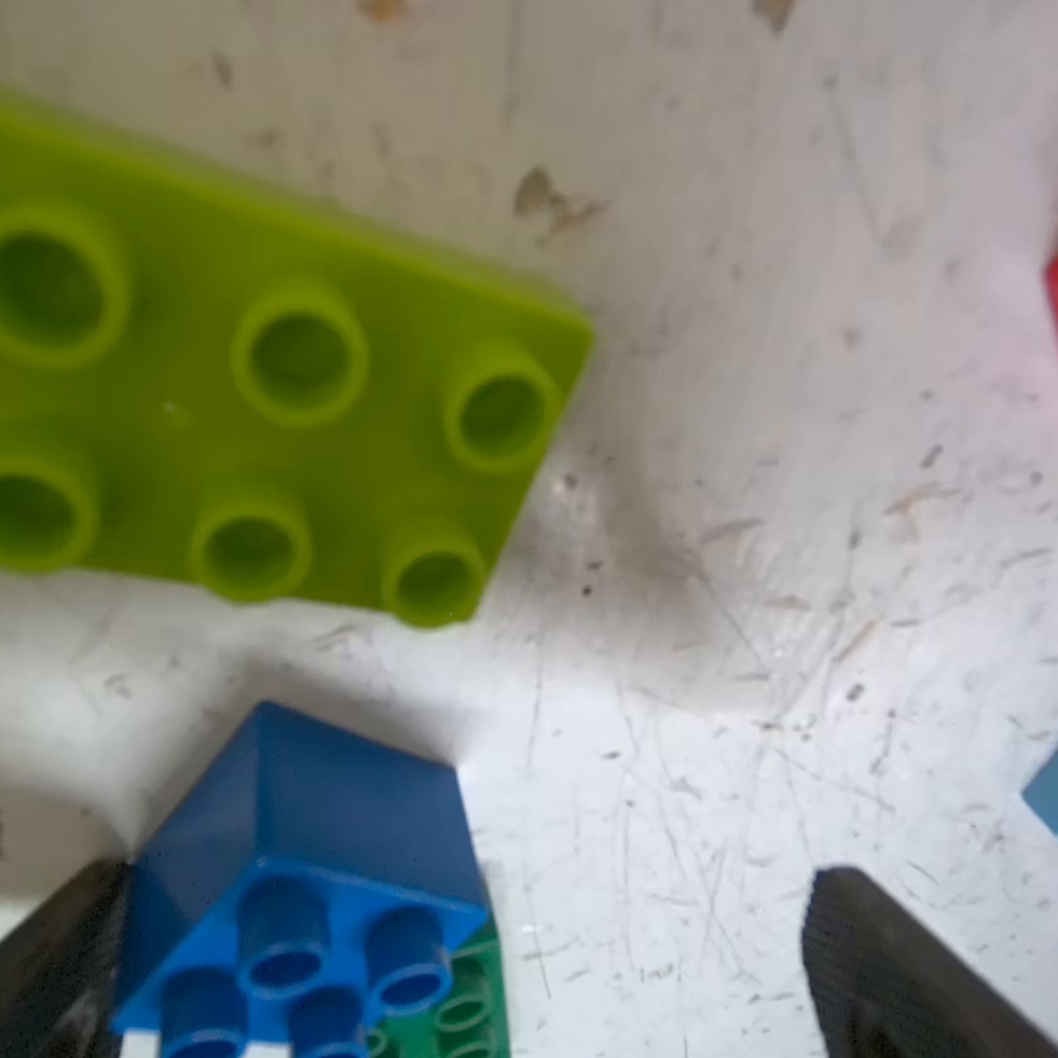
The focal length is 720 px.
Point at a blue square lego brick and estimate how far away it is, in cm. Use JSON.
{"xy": [307, 885], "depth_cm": 7.7}
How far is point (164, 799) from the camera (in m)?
0.09
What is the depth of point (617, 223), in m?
0.07
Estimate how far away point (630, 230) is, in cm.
6.7
